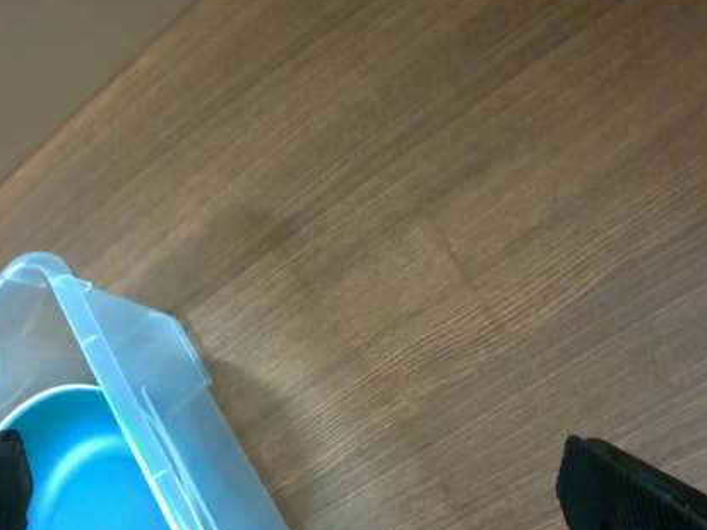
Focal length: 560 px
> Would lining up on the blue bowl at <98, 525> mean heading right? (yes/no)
no
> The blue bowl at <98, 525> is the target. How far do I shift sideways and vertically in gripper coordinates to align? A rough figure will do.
15 centimetres left, 26 centimetres down
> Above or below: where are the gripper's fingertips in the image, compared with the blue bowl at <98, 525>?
above
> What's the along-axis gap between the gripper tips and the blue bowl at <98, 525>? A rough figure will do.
approx. 20 centimetres
